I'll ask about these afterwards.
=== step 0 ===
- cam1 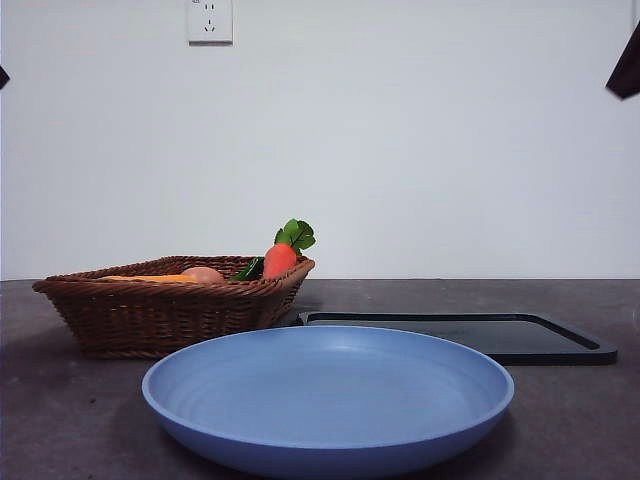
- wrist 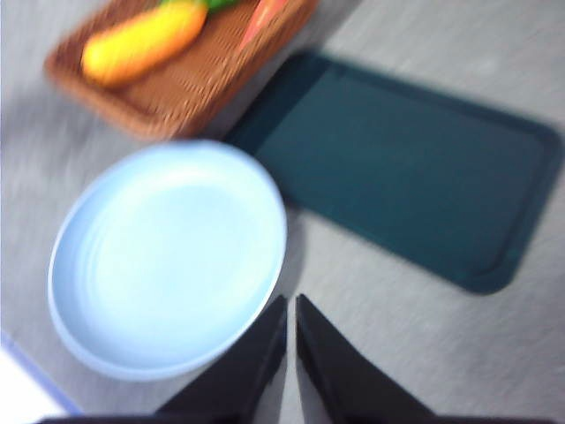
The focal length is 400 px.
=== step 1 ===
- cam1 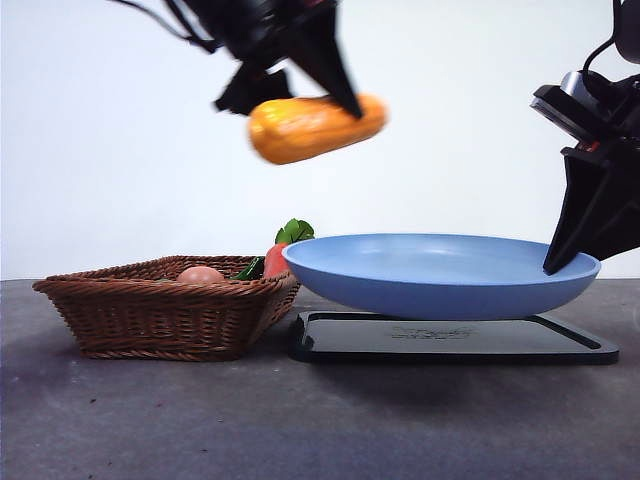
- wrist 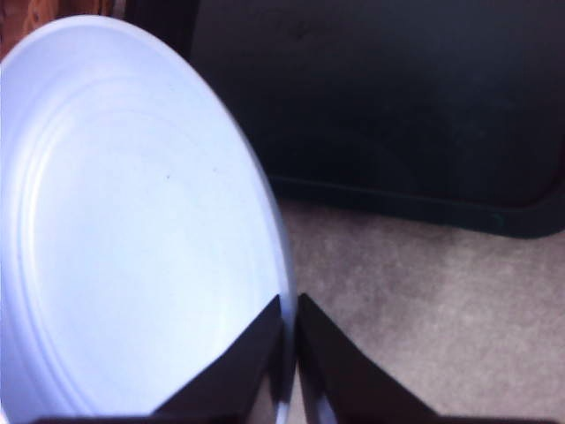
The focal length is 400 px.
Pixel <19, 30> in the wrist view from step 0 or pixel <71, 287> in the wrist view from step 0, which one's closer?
pixel <71, 287> in the wrist view from step 0
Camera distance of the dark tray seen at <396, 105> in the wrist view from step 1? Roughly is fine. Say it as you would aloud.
eighteen centimetres
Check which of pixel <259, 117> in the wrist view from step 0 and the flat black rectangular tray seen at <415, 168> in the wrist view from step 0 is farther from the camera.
pixel <259, 117> in the wrist view from step 0
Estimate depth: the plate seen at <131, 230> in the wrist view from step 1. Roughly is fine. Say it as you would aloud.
eighteen centimetres
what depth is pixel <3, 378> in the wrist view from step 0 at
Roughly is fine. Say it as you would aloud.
thirty-two centimetres
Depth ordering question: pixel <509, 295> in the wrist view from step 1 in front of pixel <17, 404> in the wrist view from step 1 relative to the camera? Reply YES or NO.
YES
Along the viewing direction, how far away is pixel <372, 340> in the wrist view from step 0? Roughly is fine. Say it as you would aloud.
twenty-eight centimetres
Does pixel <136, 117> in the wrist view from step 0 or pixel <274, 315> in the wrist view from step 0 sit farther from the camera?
pixel <136, 117> in the wrist view from step 0
